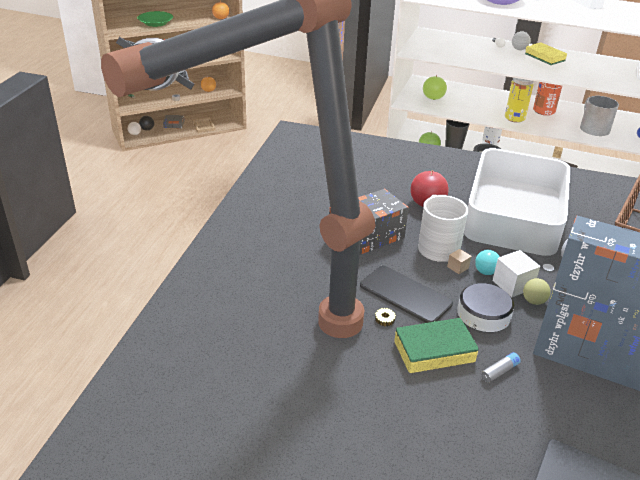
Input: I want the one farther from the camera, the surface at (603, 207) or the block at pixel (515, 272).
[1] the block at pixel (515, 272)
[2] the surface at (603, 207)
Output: [2]
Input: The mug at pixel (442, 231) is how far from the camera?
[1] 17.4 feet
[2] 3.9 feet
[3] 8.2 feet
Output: [2]
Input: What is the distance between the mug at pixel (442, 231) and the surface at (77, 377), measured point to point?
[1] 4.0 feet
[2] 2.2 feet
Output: [1]
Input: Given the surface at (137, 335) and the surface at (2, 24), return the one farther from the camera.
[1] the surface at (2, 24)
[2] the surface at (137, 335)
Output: [1]
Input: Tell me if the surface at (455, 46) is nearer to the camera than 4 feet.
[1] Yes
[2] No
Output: [2]
